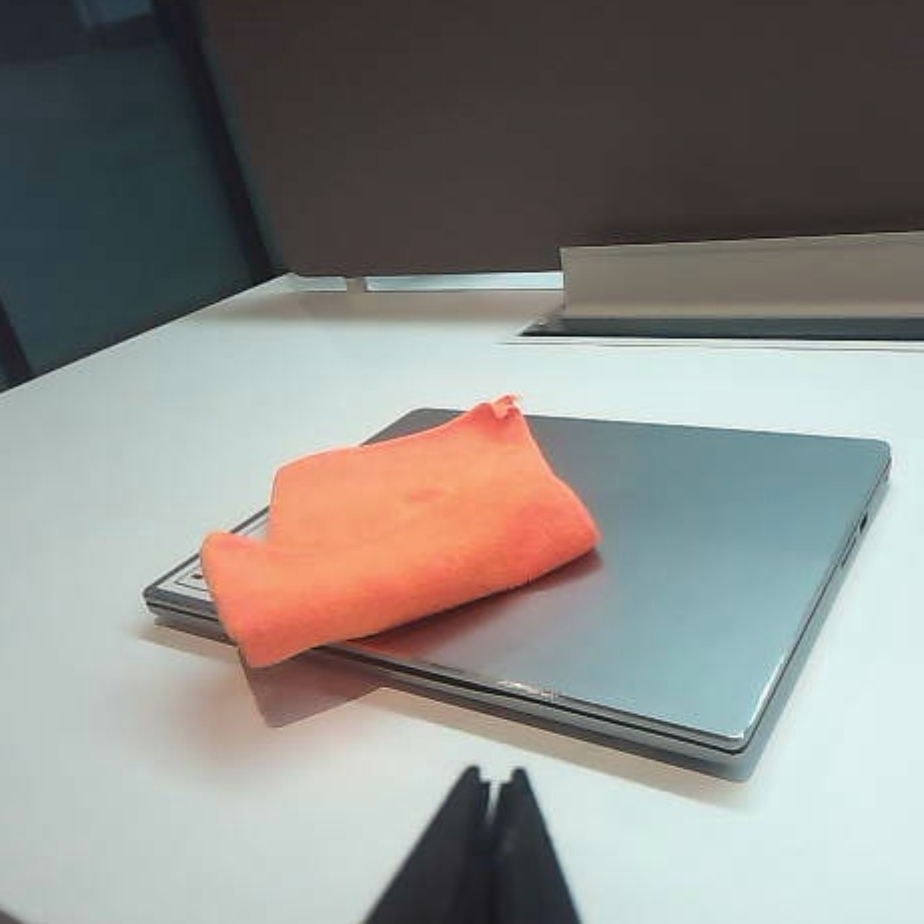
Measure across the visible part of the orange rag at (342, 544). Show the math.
Real span ≈ 15.4 cm
Edges: (211, 587), (554, 475)
Span in the image = √((554 − 211)² + (587 − 475)²) = 361 px
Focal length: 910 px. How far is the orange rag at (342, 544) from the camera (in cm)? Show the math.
Depth = focal length × real span / span in the image = 910 × 15.4 / 361 = 38.8 cm
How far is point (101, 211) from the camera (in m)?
2.399
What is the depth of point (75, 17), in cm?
230.9
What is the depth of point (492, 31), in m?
0.820
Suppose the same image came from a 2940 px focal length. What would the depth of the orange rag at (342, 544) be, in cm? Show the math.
Depth = focal length × real span / span in the image = 2940 × 15.4 / 361 = 125.4 cm
